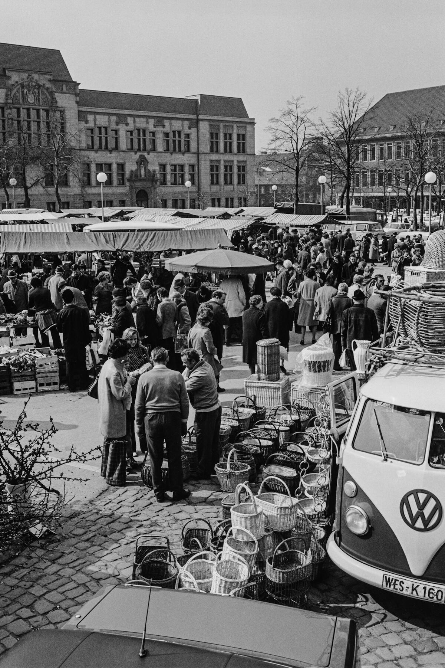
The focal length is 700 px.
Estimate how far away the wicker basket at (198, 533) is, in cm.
632.8
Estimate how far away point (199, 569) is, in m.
5.637
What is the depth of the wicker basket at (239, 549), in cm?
576.2
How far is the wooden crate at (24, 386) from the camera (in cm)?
1203.1
